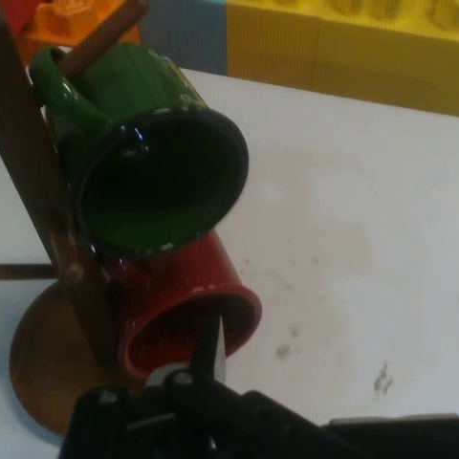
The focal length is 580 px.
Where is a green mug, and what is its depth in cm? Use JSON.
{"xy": [153, 162], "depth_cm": 33.3}
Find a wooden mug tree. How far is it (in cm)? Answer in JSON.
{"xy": [64, 343], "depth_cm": 44.6}
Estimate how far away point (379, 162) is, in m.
0.583
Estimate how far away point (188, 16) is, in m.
0.920
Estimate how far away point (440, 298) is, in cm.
49.6
